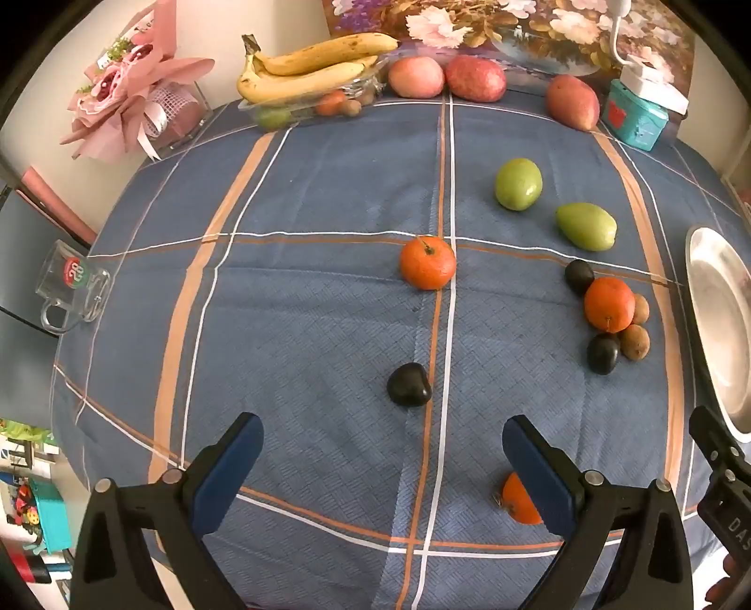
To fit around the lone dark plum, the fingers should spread 3 centimeters.
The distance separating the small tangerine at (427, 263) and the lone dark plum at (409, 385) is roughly 8 centimeters.
